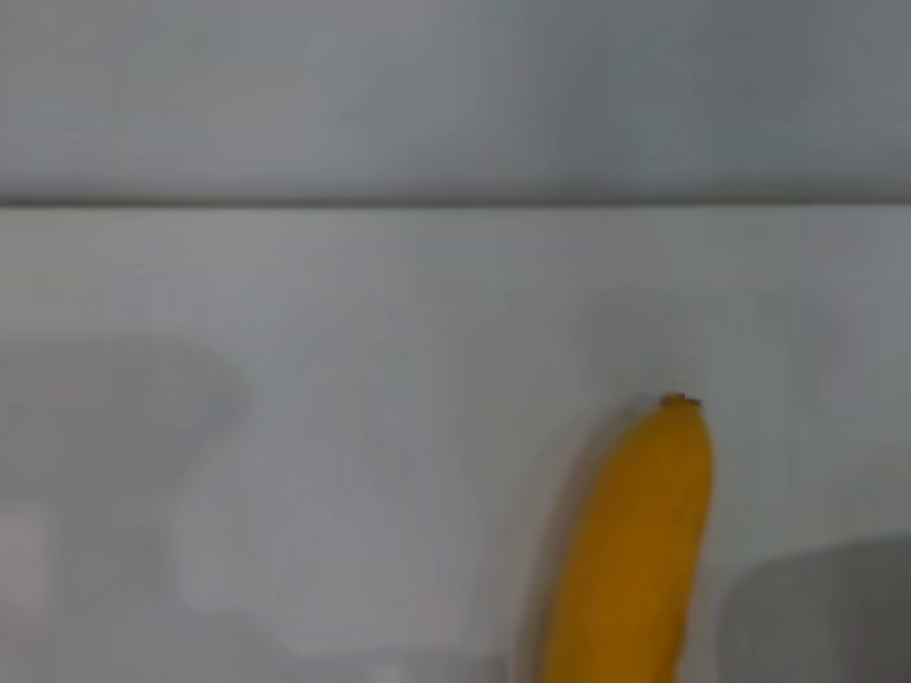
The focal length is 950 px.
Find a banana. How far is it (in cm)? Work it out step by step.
Pixel: (629, 583)
Edges: (559, 567), (693, 585)
Size in pixels = sqrt((693 - 559)^2 + (585 - 567)^2) = 135 px
Physical size: about 4.2 cm
Depth = focal length * physical size / size in pixels = 950 * 4.2 / 135 = 29.6 cm
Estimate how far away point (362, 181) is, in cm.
36.8
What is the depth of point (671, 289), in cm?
37.5
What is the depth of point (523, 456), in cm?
32.7
